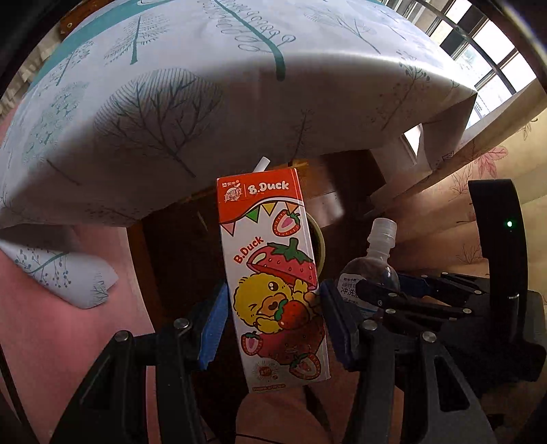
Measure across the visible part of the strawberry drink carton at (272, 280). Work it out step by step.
Physical span ≈ 5.0 cm
Endpoints: (228, 287), (317, 273)
Apparent span = √((317 - 228)² + (287 - 273)²) = 90 px
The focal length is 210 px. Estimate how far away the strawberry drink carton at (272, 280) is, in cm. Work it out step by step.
Distance = focal length · physical span / apparent span = 210 · 5.0 / 90 = 11.7 cm
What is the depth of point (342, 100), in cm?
13.8
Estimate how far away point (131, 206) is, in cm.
18.7
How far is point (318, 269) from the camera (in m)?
0.482
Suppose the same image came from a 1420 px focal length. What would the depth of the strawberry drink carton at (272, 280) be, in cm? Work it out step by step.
Distance = focal length · physical span / apparent span = 1420 · 5.0 / 90 = 78.9 cm
